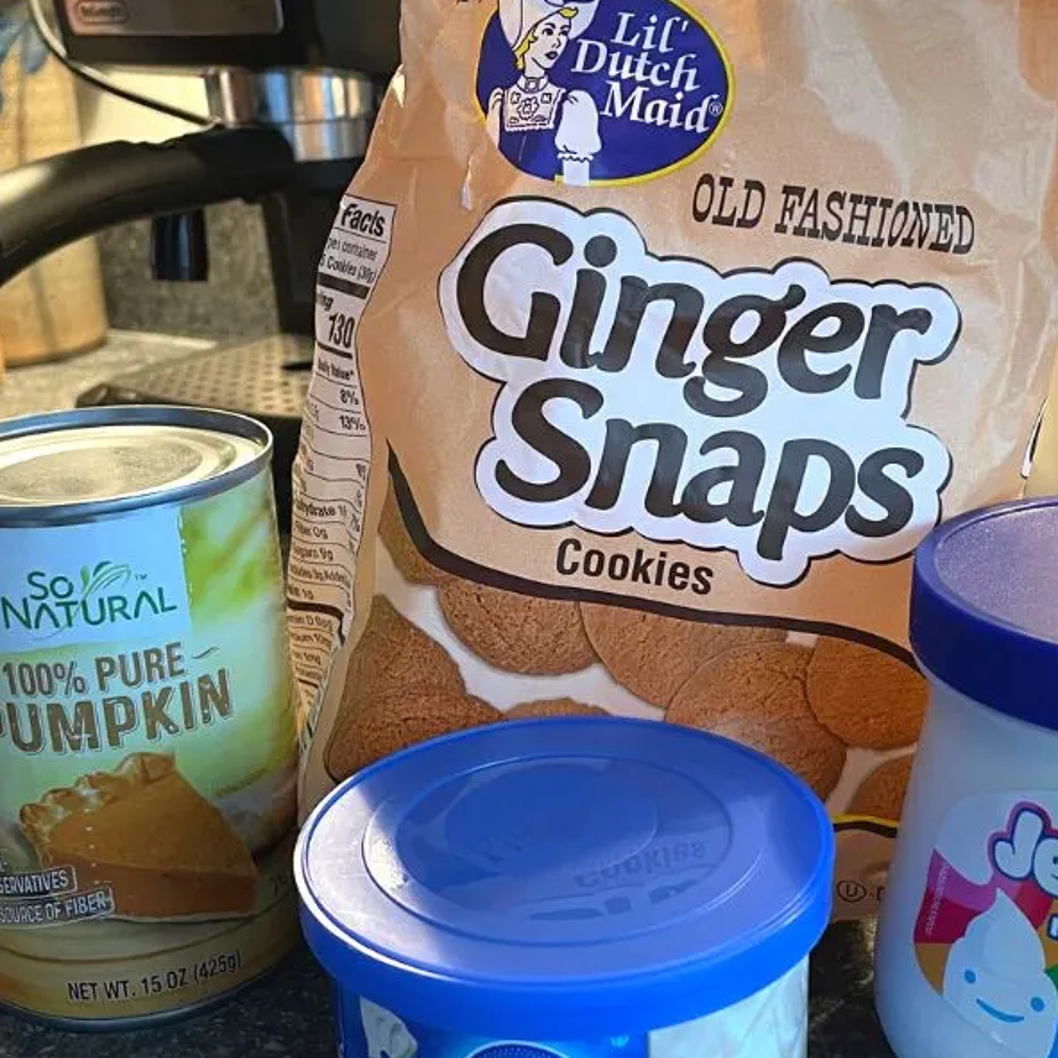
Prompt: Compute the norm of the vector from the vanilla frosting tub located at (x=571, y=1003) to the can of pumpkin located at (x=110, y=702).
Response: 119 millimetres.

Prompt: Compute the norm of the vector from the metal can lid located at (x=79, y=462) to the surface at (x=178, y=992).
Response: 105 millimetres.

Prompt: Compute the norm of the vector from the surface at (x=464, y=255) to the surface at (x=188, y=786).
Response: 123 millimetres.

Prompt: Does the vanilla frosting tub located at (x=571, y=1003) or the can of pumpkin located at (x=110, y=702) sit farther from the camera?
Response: The can of pumpkin.

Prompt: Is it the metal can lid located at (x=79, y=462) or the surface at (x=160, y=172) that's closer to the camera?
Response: The metal can lid located at (x=79, y=462).

